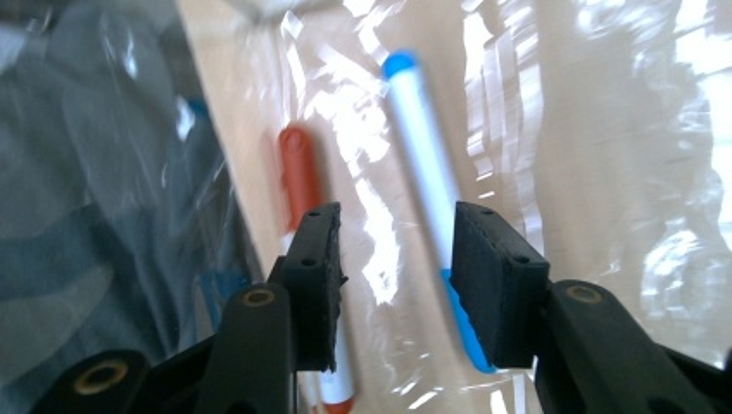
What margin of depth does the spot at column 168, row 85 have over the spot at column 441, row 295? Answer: About 8.1 centimeters
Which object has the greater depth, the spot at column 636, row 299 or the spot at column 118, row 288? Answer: The spot at column 118, row 288
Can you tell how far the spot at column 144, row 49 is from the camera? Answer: About 25.6 centimeters
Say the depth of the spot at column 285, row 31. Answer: About 17.4 centimeters
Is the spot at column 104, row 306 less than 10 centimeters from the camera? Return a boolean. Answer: False
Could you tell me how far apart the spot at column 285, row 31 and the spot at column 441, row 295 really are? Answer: About 14.1 centimeters
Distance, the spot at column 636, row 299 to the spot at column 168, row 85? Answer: About 28.6 centimeters
